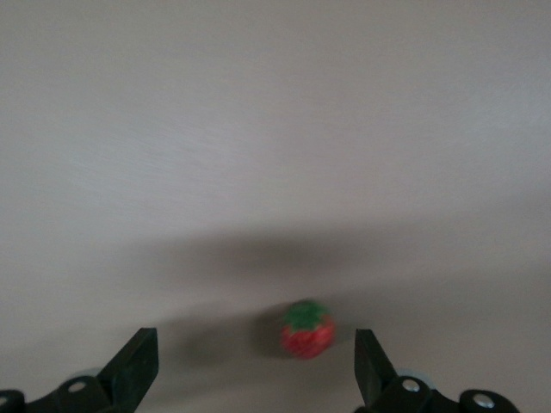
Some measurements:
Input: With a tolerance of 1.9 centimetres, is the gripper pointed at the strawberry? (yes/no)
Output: No
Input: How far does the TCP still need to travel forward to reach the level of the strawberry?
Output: 3.5 centimetres
